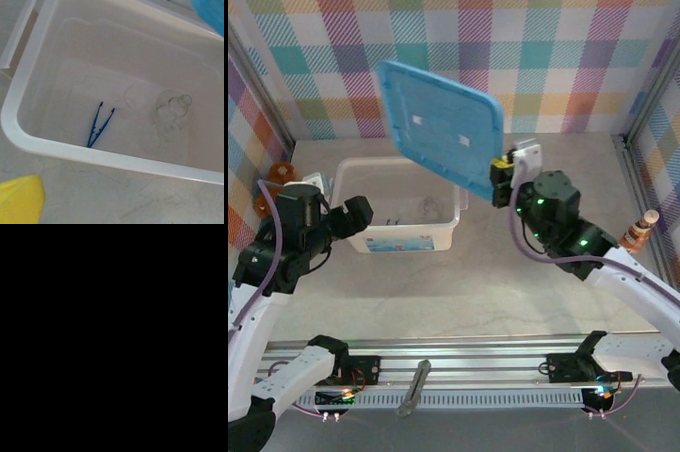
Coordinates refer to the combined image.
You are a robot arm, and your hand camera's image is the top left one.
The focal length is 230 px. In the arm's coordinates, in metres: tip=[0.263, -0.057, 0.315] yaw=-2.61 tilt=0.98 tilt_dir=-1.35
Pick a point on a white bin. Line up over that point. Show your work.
White bin: at (130, 162)
Spot straight below the gripper: (58, 204)
Offset right in the picture ≈ 0.045 m
Offset up in the picture ≈ 0.034 m
Picture right, in the arm's axes = (cos(yaw), sin(yaw)) = (cos(-2.61), sin(-2.61)) = (-0.862, -0.507)
Picture up, in the arm's axes = (-sin(yaw), cos(yaw)) = (0.507, -0.862)
Move = offset right × picture right + offset up × picture up = 0.045 × (-0.862, -0.507) + 0.034 × (0.507, -0.862) = (-0.022, -0.052) m
Target = tip + move = (0.263, -0.057) + (-0.022, -0.052) = (0.241, -0.109) m
Length of the move = √((-0.022)² + (-0.052)²) = 0.056 m
Lined up already (within 0.02 m)? 0.056 ≥ 0.02, so no
